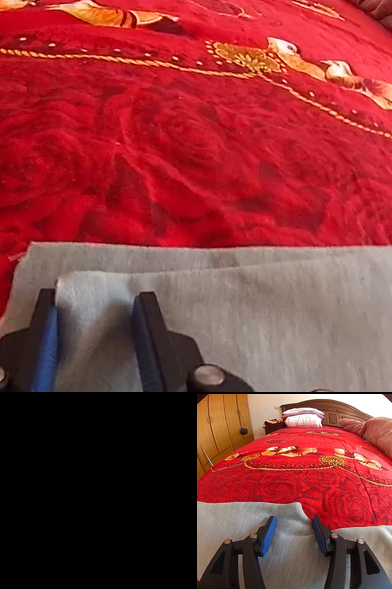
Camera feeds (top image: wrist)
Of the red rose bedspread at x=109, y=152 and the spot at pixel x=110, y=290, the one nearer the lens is the spot at pixel x=110, y=290.
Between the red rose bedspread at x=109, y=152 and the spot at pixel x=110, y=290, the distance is 7.6 cm.
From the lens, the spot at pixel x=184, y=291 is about 12.6 cm away.
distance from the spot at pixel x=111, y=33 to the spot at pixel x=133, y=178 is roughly 18.6 cm
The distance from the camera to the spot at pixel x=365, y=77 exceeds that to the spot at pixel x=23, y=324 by 33.9 cm.
